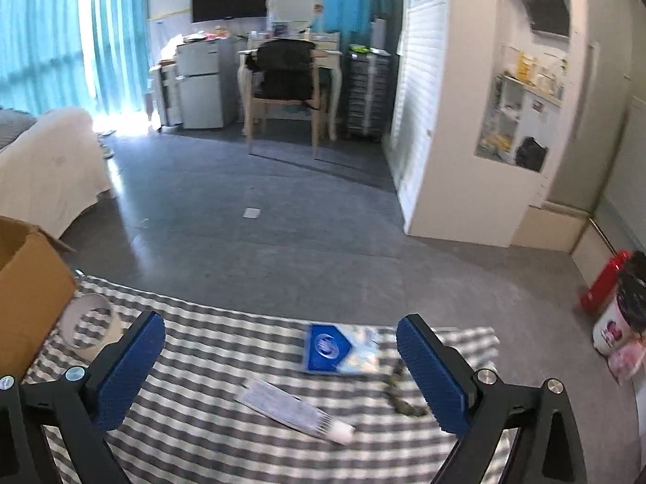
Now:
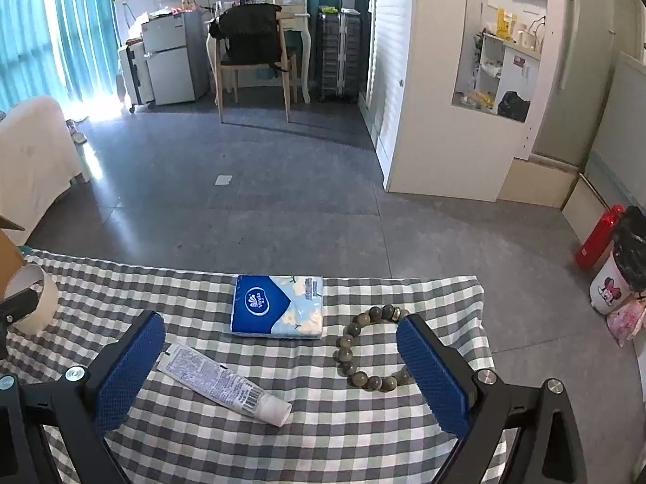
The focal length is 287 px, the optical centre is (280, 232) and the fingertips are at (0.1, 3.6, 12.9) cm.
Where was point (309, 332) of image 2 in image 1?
[365, 371]
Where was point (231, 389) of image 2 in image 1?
[303, 416]
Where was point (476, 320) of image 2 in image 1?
[491, 364]
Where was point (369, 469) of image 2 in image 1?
[409, 476]
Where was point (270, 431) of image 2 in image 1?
[335, 448]
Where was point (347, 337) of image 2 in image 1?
[394, 375]
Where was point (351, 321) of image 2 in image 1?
[397, 363]
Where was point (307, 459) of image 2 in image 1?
[363, 469]
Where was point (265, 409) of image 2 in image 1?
[333, 430]
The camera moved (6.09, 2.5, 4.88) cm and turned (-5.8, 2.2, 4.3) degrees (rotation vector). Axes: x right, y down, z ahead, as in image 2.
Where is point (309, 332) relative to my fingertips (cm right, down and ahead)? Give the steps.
Same point in image 1: (365, 371)
Lens distortion: too large to triangulate
Estimated depth ≈ 21.2 cm
Right of the camera ≈ 2.2 cm
Down from the camera ≈ 7.8 cm
From the fingertips = (right, down, depth) - fingertips = (2.2, 7.8, 21.2) - (0.1, 3.6, 12.9) = (2.1, 4.2, 8.3) cm
Between the fingers? no
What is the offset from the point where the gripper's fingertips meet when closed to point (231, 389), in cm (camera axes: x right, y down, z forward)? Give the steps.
Same point in image 1: (303, 416)
Lens distortion: too large to triangulate
Estimated depth ≈ 18.8 cm
Right of the camera ≈ -3.7 cm
Down from the camera ≈ 11.7 cm
From the fingertips = (right, down, depth) - fingertips = (-3.7, 11.7, 18.8) - (0.1, 3.6, 12.9) = (-3.8, 8.1, 5.9) cm
Between the fingers? no
